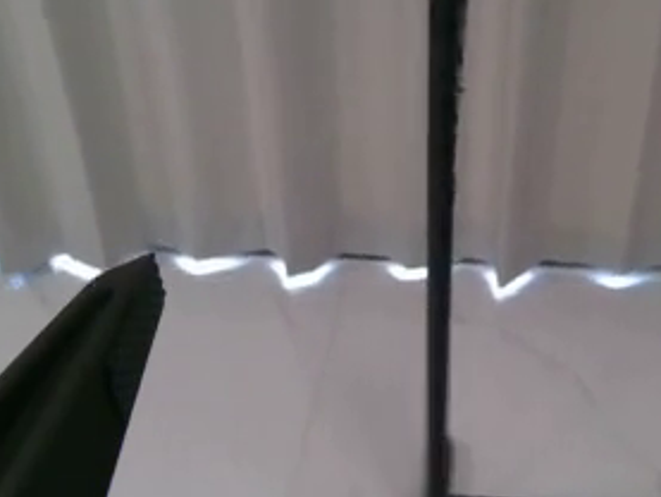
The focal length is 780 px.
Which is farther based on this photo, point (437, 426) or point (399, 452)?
point (399, 452)

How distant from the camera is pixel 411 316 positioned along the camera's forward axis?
1.418 meters

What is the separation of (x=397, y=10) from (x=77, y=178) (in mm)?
679

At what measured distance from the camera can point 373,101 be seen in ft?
4.685

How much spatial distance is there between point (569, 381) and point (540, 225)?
357 mm

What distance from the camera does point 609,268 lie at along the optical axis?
1509mm

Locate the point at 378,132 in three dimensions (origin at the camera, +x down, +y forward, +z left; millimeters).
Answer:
(-213, 1454, -93)

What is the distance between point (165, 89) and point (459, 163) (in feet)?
1.828

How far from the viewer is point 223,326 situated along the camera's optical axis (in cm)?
144.2

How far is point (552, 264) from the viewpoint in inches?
60.82

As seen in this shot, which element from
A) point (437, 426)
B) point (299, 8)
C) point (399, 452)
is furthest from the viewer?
point (299, 8)

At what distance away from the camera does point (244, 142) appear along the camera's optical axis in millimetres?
1505

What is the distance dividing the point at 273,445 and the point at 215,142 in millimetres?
614

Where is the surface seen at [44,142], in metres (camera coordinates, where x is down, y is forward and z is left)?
(-0.197, 1.522, 0.534)

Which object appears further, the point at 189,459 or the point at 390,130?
the point at 390,130

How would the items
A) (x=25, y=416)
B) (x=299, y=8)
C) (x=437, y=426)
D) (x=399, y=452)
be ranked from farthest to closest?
(x=299, y=8) > (x=399, y=452) > (x=437, y=426) > (x=25, y=416)

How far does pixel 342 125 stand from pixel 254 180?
0.211 metres

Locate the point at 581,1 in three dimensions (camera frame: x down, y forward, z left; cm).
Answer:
(-41.4, 129.4, -42.4)

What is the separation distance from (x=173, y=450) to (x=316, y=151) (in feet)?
2.021

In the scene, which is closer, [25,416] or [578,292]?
[25,416]

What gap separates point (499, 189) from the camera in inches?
56.56

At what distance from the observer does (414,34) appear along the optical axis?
1.308 meters

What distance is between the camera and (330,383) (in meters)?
1.290
